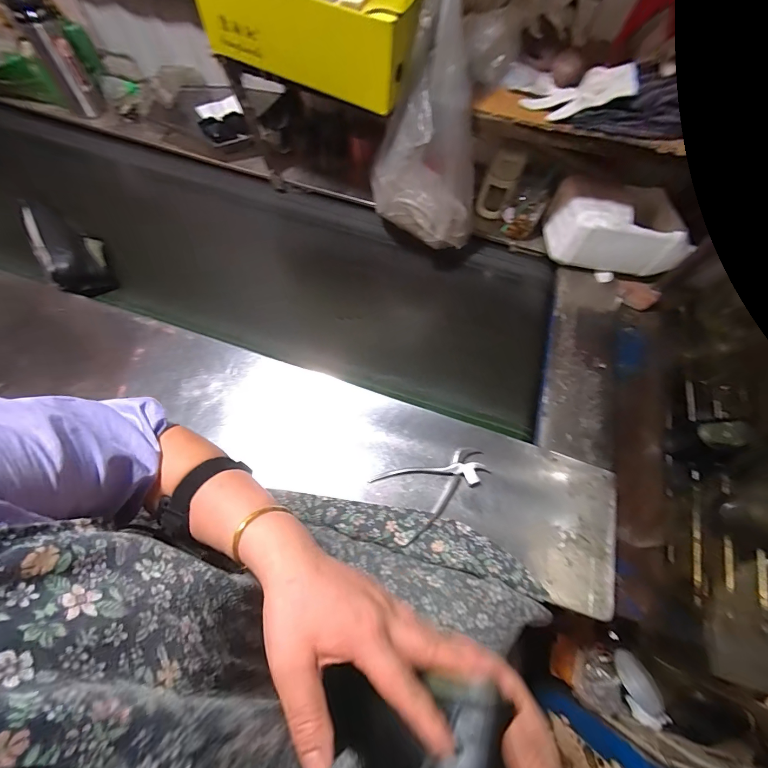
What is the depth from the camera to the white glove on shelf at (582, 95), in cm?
58.0
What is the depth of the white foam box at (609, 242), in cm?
75.6
